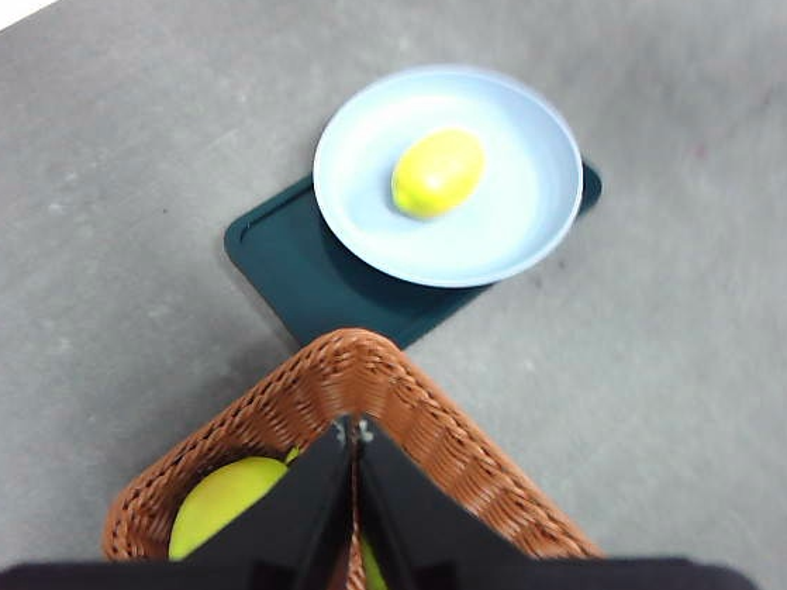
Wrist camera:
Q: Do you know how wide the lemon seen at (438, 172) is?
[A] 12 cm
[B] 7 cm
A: [B] 7 cm
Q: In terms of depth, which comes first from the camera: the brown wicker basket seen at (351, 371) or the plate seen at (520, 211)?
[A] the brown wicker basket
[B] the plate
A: [A] the brown wicker basket
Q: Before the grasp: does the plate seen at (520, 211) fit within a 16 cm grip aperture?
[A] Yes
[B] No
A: [B] No
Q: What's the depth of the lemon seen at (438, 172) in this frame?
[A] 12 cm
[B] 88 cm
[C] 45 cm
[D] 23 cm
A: [C] 45 cm
